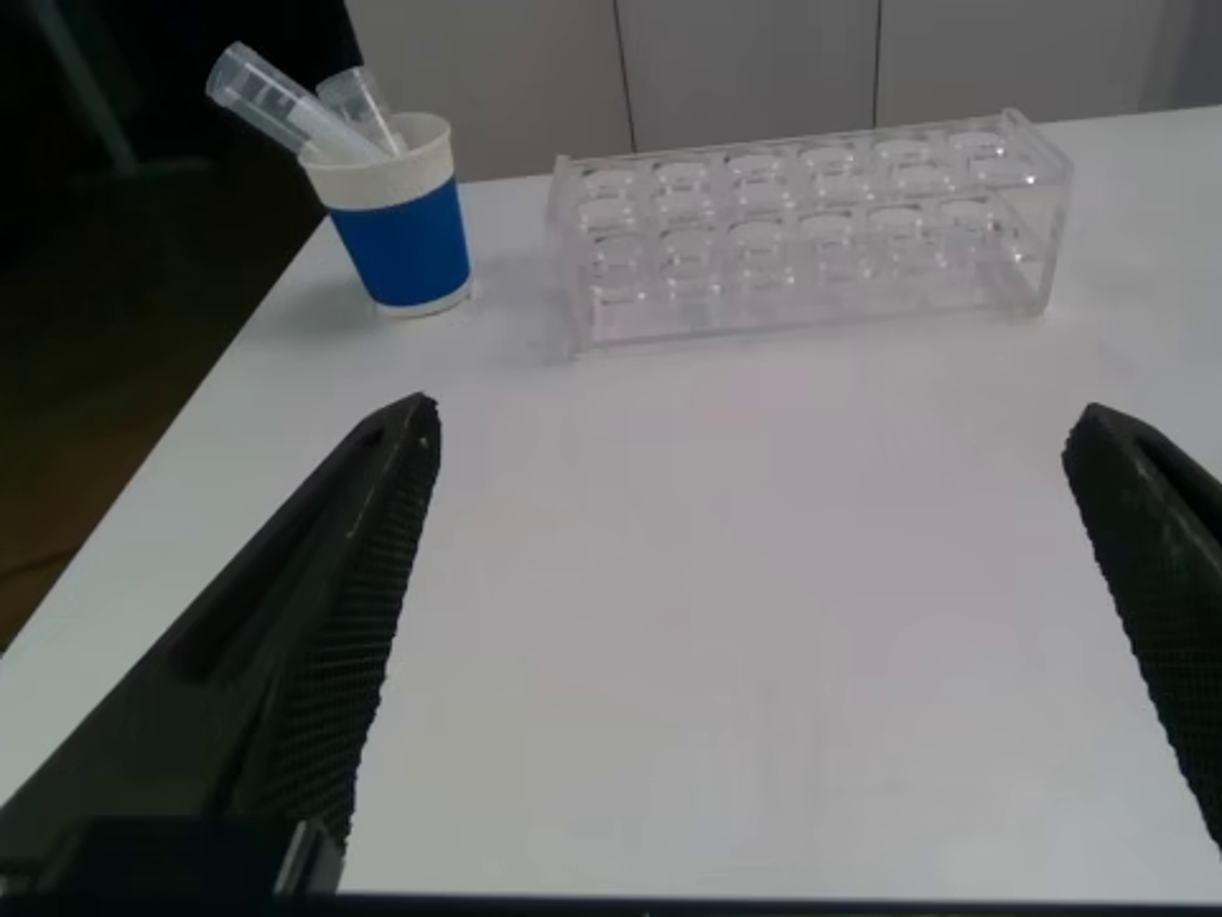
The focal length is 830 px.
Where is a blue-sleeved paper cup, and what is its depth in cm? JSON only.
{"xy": [393, 199], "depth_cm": 41.6}
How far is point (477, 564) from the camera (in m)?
0.317
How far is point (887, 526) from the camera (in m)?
0.309
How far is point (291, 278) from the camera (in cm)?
52.2
